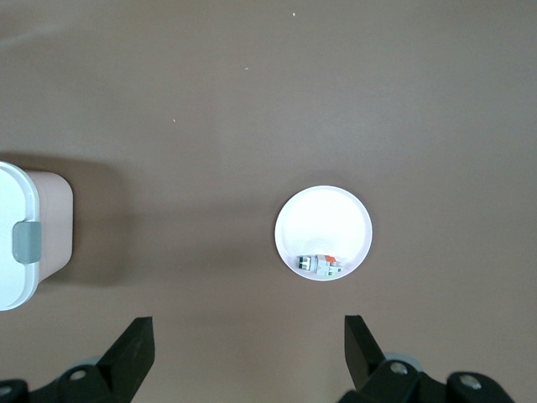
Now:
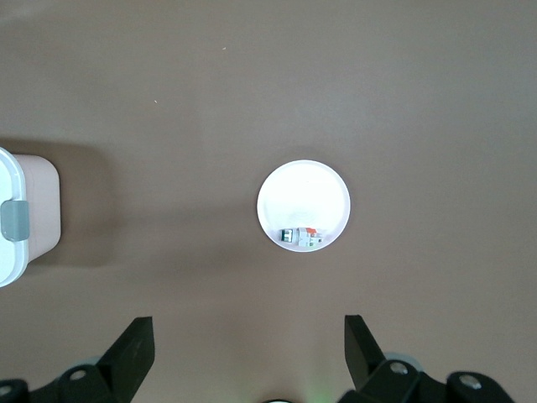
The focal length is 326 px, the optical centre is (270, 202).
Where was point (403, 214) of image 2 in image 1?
[427, 244]
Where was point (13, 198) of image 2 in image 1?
[26, 219]
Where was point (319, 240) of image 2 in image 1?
[338, 269]
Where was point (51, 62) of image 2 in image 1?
[71, 78]
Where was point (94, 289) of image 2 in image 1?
[103, 309]
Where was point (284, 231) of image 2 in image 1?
[301, 258]
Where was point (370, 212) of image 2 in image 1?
[392, 242]
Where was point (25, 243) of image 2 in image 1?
[36, 265]
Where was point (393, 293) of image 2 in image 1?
[414, 327]
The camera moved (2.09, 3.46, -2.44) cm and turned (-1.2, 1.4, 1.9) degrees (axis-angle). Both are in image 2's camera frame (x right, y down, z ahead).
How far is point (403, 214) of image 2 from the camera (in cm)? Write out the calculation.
Match in image 1: (427, 244)
Lens distortion: small
Corrected for the turn = (427, 244) rotated by (1.2, -1.4, -1.9) degrees = (418, 232)
Disparity in y = 232 − 214 = 18 px
Pixels from centre = 232 − 202 = 30 px
Depth = (focal length × move down − pixels from centre × move ahead) / disparity = (326 × 3.46 − 30 × (-2.44)) / 18 = (1127.96 − (-73.2)) / 18 = 1201.16 / 18 = 66.7 cm
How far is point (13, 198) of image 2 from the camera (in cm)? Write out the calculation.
Match in image 1: (26, 219)
Lens distortion: small
Corrected for the turn = (26, 219) rotated by (1.2, -1.4, -1.9) degrees = (14, 221)
Disparity in y = 221 − 198 = 23 px
Pixels from centre = 221 − 202 = 19 px
Depth = (focal length × move down − pixels from centre × move ahead) / disparity = (326 × 3.46 − 19 × (-2.44)) / 23 = (1127.96 − (-46.36)) / 23 = 1174.32 / 23 = 51.1 cm
